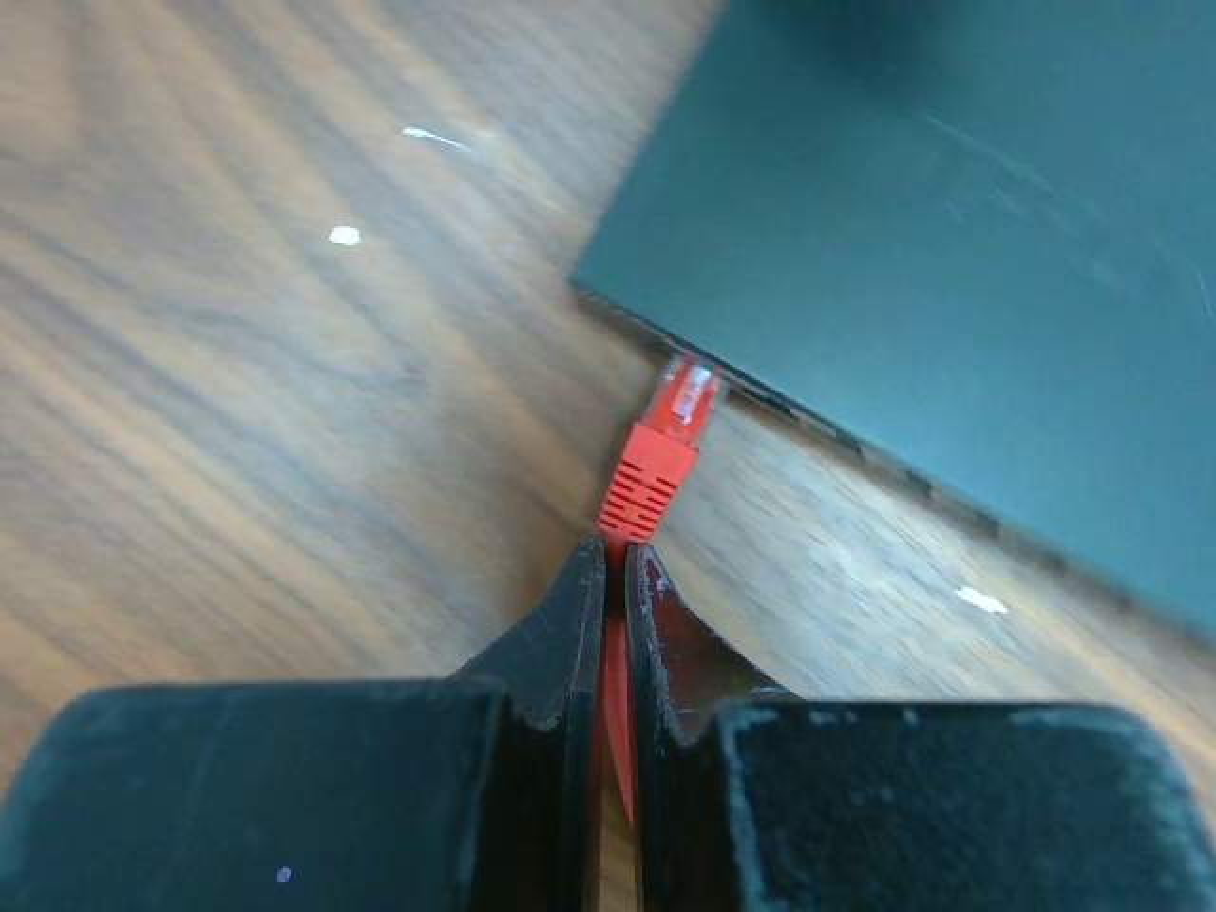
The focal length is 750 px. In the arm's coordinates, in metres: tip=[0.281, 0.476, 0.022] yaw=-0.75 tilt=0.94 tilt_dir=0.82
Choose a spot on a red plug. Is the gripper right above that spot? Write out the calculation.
Red plug: at (656, 456)
Going straight down, the gripper lands at: (616, 556)
Offset right in the picture ≈ 0.008 m
Offset up in the picture ≈ 0.020 m
Picture right, in the arm's axes = (cos(yaw), sin(yaw)) = (cos(-0.75), sin(-0.75)) = (0.732, -0.682)
Picture up, in the arm's axes = (-sin(yaw), cos(yaw)) = (0.682, 0.732)
Move = offset right * picture right + offset up * picture up = 0.008 * (0.732, -0.682) + 0.020 * (0.682, 0.732) = (0.019, 0.009) m
Goal = tip + move = (0.281, 0.476) + (0.019, 0.009) = (0.300, 0.485) m
Distance to move = sqrt(0.019^2 + 0.009^2) = 0.021 m
Lined up (within 0.02 m)? 0.021 >= 0.02, so no
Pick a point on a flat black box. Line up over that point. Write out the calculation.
Flat black box: at (950, 228)
Going straight down, the gripper lands at: (616, 556)
Offset right in the picture ≈ 0.065 m
Offset up in the picture ≈ 0.063 m
Picture right, in the arm's axes = (cos(yaw), sin(yaw)) = (cos(-0.75), sin(-0.75)) = (0.732, -0.682)
Picture up, in the arm's axes = (-sin(yaw), cos(yaw)) = (0.682, 0.732)
Move = offset right * picture right + offset up * picture up = 0.065 * (0.732, -0.682) + 0.063 * (0.682, 0.732) = (0.091, 0.002) m
Goal = tip + move = (0.281, 0.476) + (0.091, 0.002) = (0.372, 0.478) m
Distance to move = sqrt(0.091^2 + 0.002^2) = 0.091 m
Lined up before the move (within 0.02 m)? 0.091 >= 0.02, so no
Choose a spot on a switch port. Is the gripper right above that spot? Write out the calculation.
Switch port: at (719, 377)
Going straight down, the gripper lands at: (616, 556)
Offset right in the picture ≈ 0.020 m
Offset up in the picture ≈ 0.035 m
Picture right, in the arm's axes = (cos(yaw), sin(yaw)) = (cos(-0.75), sin(-0.75)) = (0.732, -0.682)
Picture up, in the arm's axes = (-sin(yaw), cos(yaw)) = (0.682, 0.732)
Move = offset right * picture right + offset up * picture up = 0.020 * (0.732, -0.682) + 0.035 * (0.682, 0.732) = (0.039, 0.012) m
Goal = tip + move = (0.281, 0.476) + (0.039, 0.012) = (0.320, 0.488) m
Distance to move = sqrt(0.039^2 + 0.012^2) = 0.041 m
Lined up (within 0.02 m)? 0.041 >= 0.02, so no
